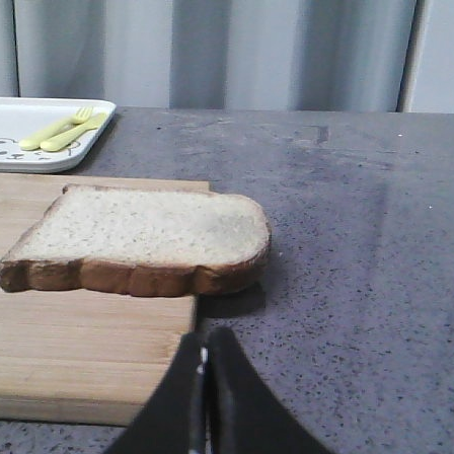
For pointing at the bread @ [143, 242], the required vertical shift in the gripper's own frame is down.
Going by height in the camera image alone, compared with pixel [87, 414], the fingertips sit higher.
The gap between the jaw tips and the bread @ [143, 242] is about 166 mm.
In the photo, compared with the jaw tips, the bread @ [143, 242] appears higher.
